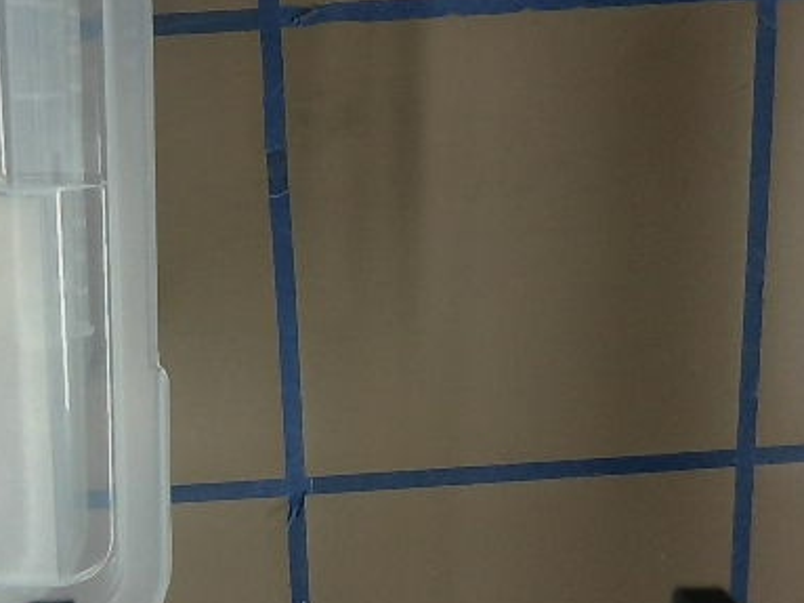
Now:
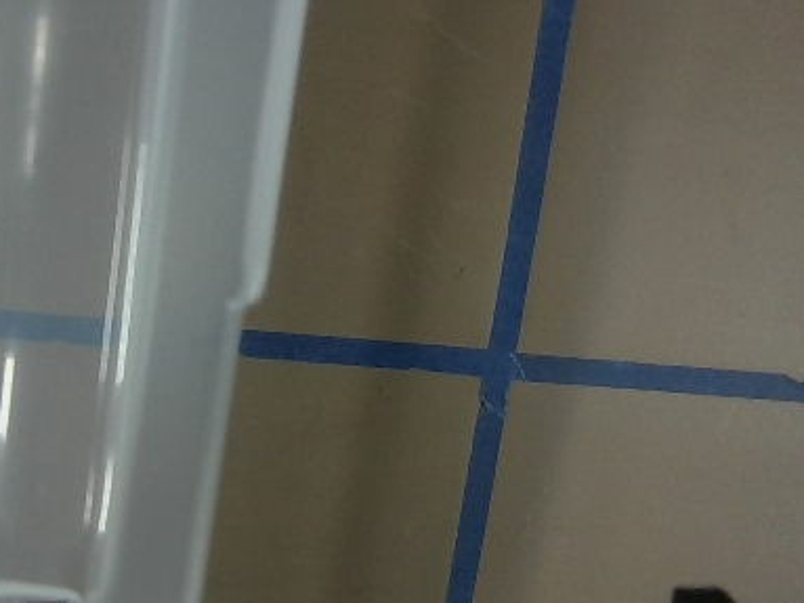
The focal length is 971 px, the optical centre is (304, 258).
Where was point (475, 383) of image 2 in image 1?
[752, 5]
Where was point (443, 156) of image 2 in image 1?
out of view
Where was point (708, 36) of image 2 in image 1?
out of view
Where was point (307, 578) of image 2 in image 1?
[646, 179]
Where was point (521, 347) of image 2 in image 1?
out of view
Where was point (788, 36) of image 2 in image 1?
out of view
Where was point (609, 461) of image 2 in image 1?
out of view
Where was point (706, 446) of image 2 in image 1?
out of view
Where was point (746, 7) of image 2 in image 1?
out of view
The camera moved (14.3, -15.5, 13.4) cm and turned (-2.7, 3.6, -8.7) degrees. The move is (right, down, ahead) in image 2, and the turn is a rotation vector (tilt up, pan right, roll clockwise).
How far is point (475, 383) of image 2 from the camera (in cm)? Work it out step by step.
Match in image 1: (752, 5)
Lens distortion: small
Without the rotation = (752, 5) rotated by (2.7, -3.6, 8.7) degrees = (720, 29)
Shift in y = 29 − 383 = -354 px
Pixels from centre = 29 − 258 = -229 px
Depth = (focal length × move down − pixels from centre × move ahead) ÷ shift = (971 × (-15.5) − (-229) × 13.4) ÷ (-354) = (-15050.5 − (-3068.6)) ÷ (-354) = -11981.9 ÷ (-354) = 33.8 cm
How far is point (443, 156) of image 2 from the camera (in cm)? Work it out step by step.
Match in image 1: out of view, so can't triangulate
Depth by eye ≈ 31.5 cm
